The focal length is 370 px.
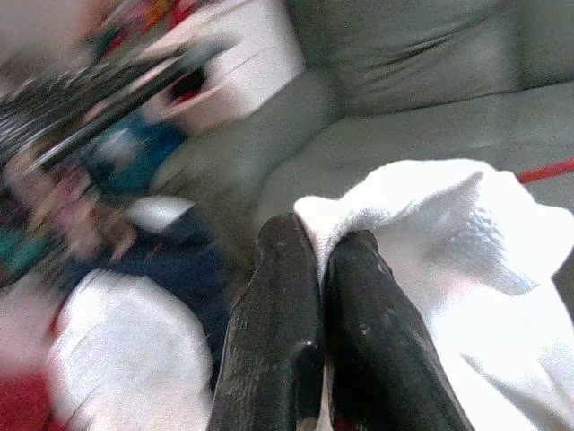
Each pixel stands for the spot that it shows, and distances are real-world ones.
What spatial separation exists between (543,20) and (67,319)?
1.130 meters

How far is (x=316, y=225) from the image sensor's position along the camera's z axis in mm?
78

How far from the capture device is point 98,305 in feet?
0.978

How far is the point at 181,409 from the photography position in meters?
0.288

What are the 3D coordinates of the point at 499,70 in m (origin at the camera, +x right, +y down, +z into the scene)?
(0.545, -0.374, 0.931)

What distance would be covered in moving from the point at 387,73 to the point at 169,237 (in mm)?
838

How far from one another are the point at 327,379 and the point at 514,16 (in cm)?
115.6

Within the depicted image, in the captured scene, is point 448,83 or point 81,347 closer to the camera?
point 81,347

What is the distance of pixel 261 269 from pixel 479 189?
5.9 cm

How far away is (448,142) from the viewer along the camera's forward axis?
0.822 meters

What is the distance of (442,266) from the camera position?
0.101m

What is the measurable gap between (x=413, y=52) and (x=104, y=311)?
39.22 inches

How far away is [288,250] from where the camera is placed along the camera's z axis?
0.239 feet

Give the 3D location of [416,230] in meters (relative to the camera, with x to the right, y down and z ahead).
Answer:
(0.031, 0.004, 0.088)

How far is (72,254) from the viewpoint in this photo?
1.104 feet

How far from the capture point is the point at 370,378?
56mm

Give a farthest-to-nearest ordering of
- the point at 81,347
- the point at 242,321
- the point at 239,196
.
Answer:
1. the point at 239,196
2. the point at 81,347
3. the point at 242,321

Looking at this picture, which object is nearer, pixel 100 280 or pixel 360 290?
pixel 360 290

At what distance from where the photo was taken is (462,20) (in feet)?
3.056

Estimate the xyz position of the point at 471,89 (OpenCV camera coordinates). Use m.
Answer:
(0.484, -0.333, 0.954)

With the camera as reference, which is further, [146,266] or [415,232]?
[146,266]

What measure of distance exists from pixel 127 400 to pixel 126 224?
0.804 ft

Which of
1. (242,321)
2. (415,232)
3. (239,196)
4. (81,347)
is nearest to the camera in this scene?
(242,321)
